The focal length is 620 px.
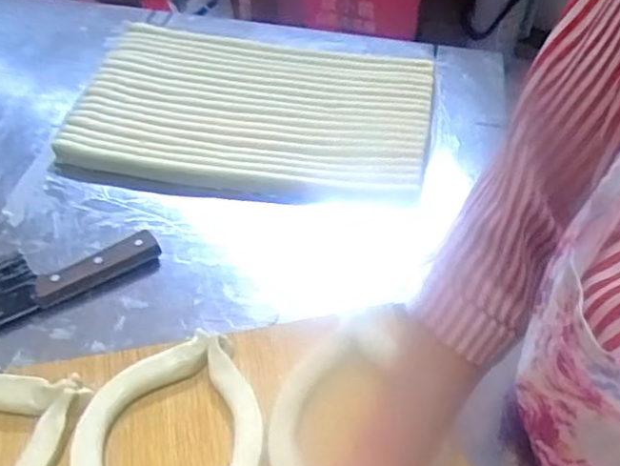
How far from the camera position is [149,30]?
91.0 cm

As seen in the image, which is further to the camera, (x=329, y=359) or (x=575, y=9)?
(x=329, y=359)

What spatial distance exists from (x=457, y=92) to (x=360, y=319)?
0.419m

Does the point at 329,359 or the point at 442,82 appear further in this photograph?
the point at 442,82

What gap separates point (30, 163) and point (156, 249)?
0.220 meters

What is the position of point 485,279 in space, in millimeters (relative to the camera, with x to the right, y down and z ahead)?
(103, 28, 357)

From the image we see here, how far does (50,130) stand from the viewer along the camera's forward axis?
29.50 inches

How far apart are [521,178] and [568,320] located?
0.551ft

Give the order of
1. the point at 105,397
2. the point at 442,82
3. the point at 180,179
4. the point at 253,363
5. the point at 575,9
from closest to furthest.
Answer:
the point at 575,9 → the point at 105,397 → the point at 253,363 → the point at 180,179 → the point at 442,82

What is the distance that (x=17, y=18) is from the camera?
95.0cm

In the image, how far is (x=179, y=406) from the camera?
511 millimetres

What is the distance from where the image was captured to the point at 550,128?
1.079 ft

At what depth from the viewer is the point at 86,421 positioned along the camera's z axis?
47.1 centimetres

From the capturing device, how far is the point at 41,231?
65.6 centimetres

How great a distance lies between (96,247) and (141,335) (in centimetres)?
12.9

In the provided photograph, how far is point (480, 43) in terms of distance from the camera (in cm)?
192.3

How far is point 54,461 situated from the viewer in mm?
468

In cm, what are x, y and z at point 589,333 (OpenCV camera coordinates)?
(8.0, 2.9, 17.1)

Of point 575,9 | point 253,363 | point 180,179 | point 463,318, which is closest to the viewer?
point 575,9

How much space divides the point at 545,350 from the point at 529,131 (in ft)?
0.535

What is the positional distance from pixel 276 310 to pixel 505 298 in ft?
0.882

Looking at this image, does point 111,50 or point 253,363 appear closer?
point 253,363

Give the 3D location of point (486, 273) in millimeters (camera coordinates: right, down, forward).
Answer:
(104, 24, 356)
